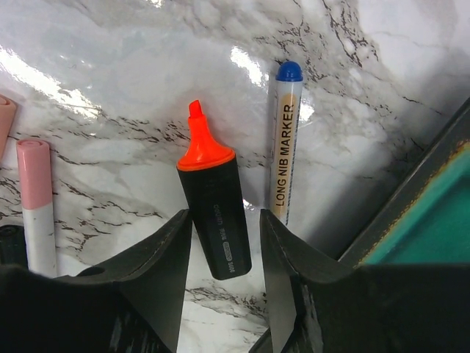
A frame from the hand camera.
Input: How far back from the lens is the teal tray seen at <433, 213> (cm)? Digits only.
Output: 16.0
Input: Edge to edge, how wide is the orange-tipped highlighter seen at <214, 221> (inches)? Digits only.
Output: 1.0
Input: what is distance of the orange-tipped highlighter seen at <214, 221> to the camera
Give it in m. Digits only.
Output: 0.142
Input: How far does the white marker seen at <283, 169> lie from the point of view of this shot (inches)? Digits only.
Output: 5.6
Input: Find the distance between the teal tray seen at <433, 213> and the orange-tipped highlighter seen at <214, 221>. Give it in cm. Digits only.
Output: 12.3
